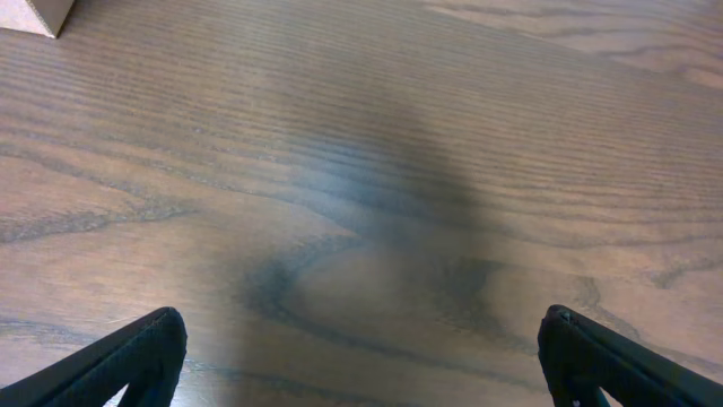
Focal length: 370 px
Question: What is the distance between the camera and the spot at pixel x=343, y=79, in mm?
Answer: 222 mm

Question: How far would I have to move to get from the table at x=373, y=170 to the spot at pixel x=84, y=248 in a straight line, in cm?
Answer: 14.0 cm

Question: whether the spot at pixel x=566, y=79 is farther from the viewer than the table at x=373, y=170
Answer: yes

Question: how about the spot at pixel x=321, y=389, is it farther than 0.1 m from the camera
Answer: yes

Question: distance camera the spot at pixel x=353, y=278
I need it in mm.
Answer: 177 mm

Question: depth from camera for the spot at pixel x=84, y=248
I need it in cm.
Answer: 15.8 cm

